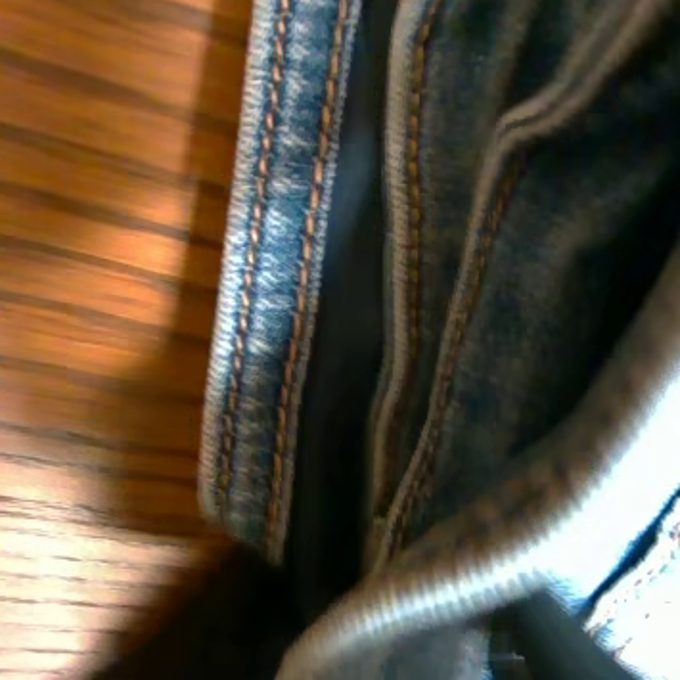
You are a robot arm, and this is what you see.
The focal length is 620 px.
Quick check: fingertips to the denim at x=669, y=188, along the approach axis, how far? It's 0.6 cm.
Where is the denim at x=669, y=188 left-right relative to the gripper fingers, and how far? Roughly 3.7 cm right for the denim at x=669, y=188.
